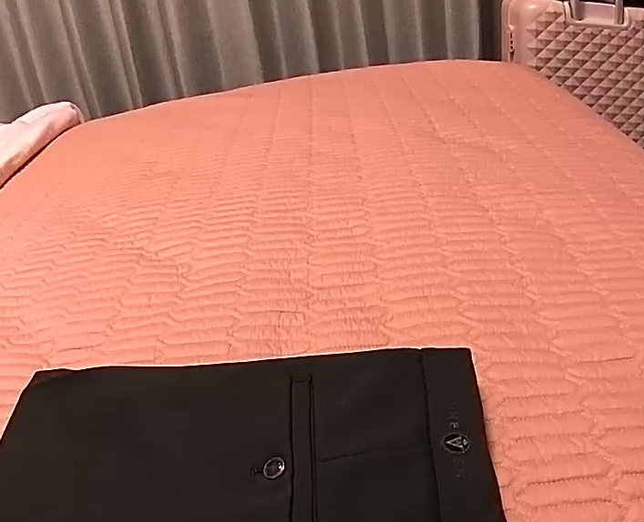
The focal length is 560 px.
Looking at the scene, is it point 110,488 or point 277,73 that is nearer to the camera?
point 110,488

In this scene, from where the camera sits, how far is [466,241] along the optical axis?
0.57m

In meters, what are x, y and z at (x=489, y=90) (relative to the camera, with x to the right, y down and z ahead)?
(0.321, -0.347, 1.045)

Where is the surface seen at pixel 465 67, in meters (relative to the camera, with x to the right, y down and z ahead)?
(0.318, -0.452, 1.209)

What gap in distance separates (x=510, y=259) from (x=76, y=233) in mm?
565

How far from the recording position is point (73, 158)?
1.06 meters

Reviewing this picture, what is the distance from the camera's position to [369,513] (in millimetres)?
281

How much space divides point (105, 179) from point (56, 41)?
1.09 m

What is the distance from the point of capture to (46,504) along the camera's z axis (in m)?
0.32

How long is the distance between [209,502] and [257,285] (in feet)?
0.89

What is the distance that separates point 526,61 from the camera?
138.2 cm

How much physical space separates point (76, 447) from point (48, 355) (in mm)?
182

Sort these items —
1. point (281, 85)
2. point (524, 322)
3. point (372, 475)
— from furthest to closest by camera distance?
point (281, 85) > point (524, 322) > point (372, 475)

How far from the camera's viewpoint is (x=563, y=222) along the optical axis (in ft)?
1.95

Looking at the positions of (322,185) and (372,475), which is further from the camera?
(322,185)

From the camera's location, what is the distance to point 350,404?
0.35 metres

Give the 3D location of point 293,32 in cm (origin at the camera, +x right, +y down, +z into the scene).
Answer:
(-8.9, -72.4, 166.6)

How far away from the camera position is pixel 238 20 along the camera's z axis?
1.60 m

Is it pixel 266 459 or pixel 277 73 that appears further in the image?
pixel 277 73

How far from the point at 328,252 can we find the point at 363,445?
29.1cm

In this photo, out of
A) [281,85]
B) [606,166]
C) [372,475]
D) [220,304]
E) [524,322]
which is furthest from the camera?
[281,85]

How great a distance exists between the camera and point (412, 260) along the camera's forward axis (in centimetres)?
55.4

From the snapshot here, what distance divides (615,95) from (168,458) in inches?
59.52
